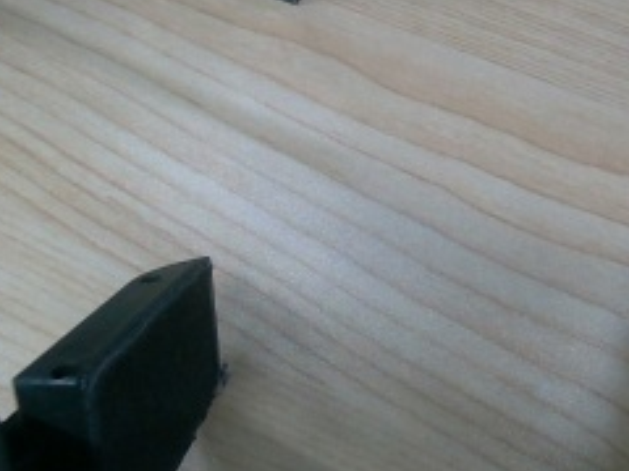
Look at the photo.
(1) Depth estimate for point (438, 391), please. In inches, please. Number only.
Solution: 3.8
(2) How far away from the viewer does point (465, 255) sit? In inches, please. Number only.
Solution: 4.3
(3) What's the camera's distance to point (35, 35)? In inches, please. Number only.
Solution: 6.2
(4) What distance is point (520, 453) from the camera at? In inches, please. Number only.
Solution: 3.5
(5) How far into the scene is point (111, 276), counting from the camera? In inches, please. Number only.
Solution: 4.6
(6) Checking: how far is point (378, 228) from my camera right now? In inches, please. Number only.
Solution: 4.5
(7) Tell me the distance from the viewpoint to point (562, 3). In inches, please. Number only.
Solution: 5.6
